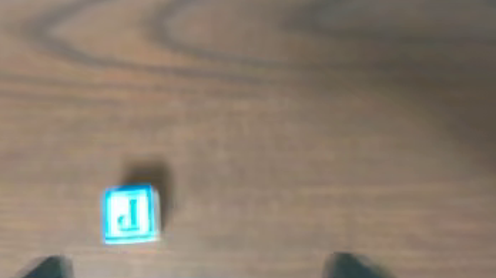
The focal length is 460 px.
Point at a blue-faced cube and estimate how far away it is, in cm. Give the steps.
Position in the image: (131, 200)
Edges: (131, 186), (131, 243)
Size in pixels = 243 - 186 = 57 px
True size ≈ 3.4 cm
Distance from the camera = focal length × true size / size in pixels = 460 × 3.4 / 57 = 27.4 cm
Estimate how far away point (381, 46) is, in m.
0.323
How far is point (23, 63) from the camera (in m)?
0.345
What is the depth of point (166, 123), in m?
0.323
